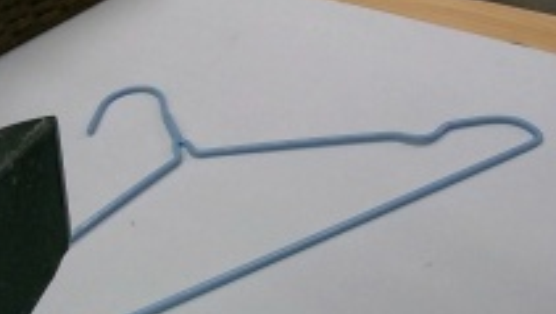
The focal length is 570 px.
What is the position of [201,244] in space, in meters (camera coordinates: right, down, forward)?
(-0.041, 0.046, 0.313)

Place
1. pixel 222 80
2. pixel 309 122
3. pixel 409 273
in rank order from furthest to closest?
pixel 222 80, pixel 309 122, pixel 409 273

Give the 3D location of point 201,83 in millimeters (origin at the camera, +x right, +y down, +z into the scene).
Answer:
(-57, -56, 429)

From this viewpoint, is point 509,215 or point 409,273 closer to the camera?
point 409,273

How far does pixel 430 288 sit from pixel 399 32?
242mm

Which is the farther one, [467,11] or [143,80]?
[467,11]

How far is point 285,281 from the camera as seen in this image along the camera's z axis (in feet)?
0.95

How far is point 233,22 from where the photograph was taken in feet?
1.63

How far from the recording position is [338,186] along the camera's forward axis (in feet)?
1.10

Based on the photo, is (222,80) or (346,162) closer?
(346,162)

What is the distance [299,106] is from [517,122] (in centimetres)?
14.1

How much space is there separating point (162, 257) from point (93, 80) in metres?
0.20

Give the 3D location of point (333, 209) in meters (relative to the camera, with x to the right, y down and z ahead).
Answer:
(0.031, 0.029, 0.321)

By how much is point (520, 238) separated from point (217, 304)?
0.507 feet

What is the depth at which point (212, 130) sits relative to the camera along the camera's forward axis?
1.260 feet

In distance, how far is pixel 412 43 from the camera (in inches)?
17.42

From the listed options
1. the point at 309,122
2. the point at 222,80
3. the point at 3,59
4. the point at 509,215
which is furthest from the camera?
the point at 3,59

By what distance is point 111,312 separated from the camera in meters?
0.28

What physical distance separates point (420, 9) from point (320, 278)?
12.59 inches

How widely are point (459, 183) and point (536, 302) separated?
0.08 meters

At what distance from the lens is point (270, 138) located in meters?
0.37

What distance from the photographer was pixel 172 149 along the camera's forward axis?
37.4 cm

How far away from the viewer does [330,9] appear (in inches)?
19.62
